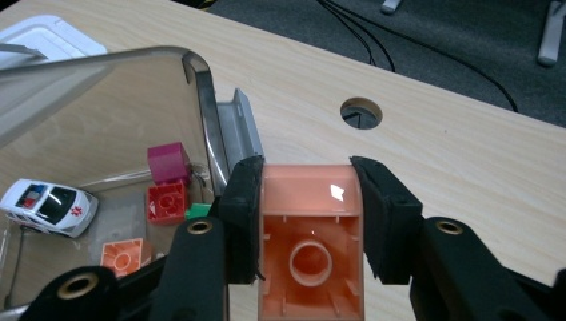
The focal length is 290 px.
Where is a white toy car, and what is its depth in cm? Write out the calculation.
Pixel: (52, 207)
Edges: (42, 232), (54, 184)
Size in pixels = √((54 − 42)² + (232 − 184)²) = 49 px
True size ≈ 4.3 cm
Distance = focal length × true size ÷ size in pixels = 290 × 4.3 ÷ 49 = 25.4 cm
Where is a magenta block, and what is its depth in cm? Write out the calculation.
Pixel: (167, 158)
Edges: (165, 144), (173, 182)
Size in pixels = √((173 − 165)² + (182 − 144)²) = 39 px
True size ≈ 3.6 cm
Distance = focal length × true size ÷ size in pixels = 290 × 3.6 ÷ 39 = 26.8 cm
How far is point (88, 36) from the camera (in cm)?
40.9
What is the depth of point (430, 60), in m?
1.322
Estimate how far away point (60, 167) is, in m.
0.287
